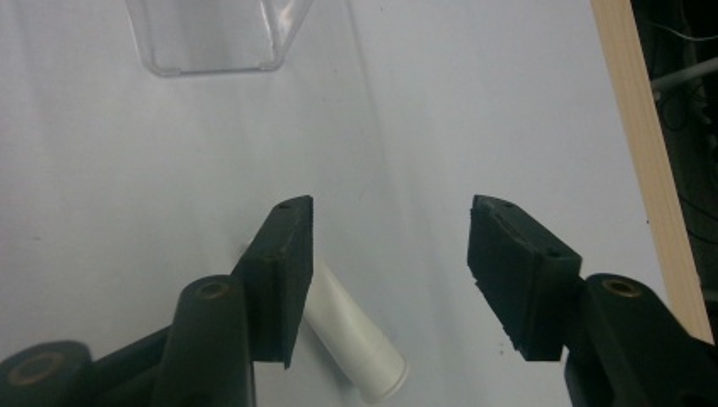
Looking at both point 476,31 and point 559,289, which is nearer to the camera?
point 559,289

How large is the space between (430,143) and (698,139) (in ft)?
6.094

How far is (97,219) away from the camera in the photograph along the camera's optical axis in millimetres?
141

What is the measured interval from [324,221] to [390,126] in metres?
0.063

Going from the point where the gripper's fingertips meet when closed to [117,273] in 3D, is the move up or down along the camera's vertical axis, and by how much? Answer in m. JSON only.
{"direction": "down", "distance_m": 0.019}

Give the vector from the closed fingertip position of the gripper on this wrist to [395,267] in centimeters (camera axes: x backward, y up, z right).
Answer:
(-7.8, -2.4, 1.1)

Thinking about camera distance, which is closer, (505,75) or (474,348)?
(474,348)

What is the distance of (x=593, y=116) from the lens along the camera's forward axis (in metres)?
0.264

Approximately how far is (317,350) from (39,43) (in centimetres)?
16.8

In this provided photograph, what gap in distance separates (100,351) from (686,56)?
1.802 metres

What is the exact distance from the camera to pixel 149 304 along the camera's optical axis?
0.477 feet

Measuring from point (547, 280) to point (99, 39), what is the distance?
0.179 metres

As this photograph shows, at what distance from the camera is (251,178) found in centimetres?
16.6

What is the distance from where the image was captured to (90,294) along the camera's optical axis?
138 millimetres

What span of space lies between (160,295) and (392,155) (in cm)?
12.6

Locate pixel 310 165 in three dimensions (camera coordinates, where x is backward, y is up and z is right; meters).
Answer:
(-0.178, 0.019, -0.022)

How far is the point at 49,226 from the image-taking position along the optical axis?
13.5 cm

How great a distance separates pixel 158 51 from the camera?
155mm

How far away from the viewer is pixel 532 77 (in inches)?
9.61

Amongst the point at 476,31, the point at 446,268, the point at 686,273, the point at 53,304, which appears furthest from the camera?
the point at 686,273

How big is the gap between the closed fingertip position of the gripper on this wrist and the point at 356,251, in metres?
0.073

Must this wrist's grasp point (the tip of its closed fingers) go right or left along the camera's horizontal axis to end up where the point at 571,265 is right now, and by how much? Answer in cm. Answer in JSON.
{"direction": "right", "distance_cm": 3.2}

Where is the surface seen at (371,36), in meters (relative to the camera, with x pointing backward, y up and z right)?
(-0.199, 0.091, 0.008)

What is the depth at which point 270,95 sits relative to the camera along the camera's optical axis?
0.568 ft

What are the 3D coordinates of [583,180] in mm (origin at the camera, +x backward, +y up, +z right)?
(-253, 16, 157)

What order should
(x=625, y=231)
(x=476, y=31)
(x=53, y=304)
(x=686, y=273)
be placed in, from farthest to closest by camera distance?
1. (x=686, y=273)
2. (x=625, y=231)
3. (x=476, y=31)
4. (x=53, y=304)

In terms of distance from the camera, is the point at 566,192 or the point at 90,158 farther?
the point at 566,192
